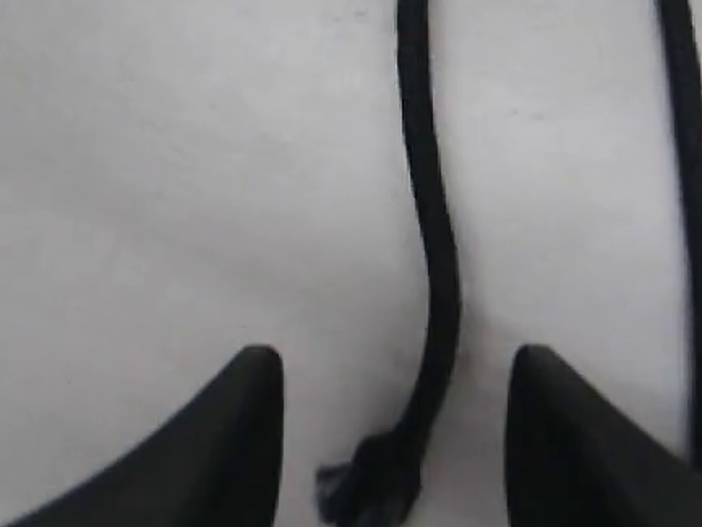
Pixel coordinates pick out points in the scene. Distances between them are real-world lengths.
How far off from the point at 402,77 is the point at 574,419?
11.0 centimetres

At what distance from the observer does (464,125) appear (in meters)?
0.184

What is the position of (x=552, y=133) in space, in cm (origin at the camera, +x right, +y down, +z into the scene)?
(4.6, -3.0, 18.1)

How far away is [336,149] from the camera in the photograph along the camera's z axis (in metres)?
0.190

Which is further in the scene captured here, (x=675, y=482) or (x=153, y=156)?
(x=153, y=156)

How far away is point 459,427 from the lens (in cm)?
18.7

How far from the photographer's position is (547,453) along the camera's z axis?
0.098 metres

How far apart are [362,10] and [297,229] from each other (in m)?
0.055

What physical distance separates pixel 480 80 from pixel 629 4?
0.121ft

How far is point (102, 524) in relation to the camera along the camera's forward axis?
0.231 feet

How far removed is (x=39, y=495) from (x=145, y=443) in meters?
0.138

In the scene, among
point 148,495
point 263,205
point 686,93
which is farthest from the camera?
point 263,205

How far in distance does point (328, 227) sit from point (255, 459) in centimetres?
9.7

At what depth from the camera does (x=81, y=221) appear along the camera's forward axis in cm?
20.3

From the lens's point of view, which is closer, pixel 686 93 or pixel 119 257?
pixel 686 93

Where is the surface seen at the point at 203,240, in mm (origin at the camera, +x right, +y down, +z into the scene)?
(-36, -6, 197)

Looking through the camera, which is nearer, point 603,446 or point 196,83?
point 603,446

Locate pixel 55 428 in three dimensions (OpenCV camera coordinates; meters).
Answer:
(-0.074, 0.041, 0.206)

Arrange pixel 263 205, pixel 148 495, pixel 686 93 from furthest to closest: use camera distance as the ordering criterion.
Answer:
pixel 263 205 > pixel 686 93 > pixel 148 495

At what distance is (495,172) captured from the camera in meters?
0.183

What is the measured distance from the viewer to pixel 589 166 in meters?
0.179

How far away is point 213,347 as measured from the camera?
0.649 ft

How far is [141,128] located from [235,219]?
0.109 feet
